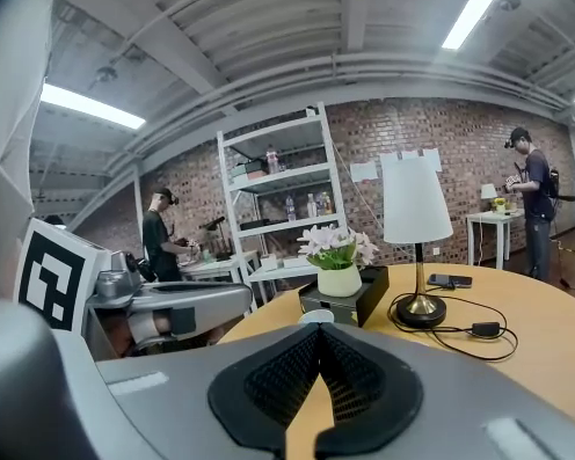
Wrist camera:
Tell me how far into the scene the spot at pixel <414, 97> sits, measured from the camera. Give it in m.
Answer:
It's 1.52 m away.
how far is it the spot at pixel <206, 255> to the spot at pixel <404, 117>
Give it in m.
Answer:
roughly 2.84 m
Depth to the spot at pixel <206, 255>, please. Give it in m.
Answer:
It's roughly 1.97 m from the lens.
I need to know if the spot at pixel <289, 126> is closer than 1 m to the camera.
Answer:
No
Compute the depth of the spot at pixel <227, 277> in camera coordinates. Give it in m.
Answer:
Close to 2.27 m.
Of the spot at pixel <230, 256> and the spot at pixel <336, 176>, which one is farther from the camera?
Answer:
the spot at pixel <230, 256>
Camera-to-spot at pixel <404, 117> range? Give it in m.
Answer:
It's roughly 1.59 m from the lens.
